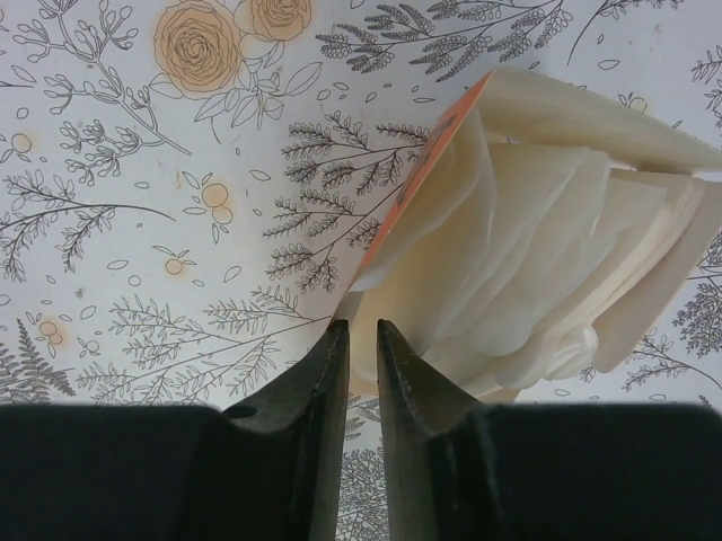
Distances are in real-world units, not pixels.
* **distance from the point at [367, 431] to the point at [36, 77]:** 23.6 cm
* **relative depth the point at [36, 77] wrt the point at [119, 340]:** -3.1 cm
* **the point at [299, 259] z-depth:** 21.9 cm
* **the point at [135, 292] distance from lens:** 22.4 cm
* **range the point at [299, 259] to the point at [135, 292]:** 8.6 cm
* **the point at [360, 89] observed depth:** 19.9 cm
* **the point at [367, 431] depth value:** 24.2 cm
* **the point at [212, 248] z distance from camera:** 21.8 cm
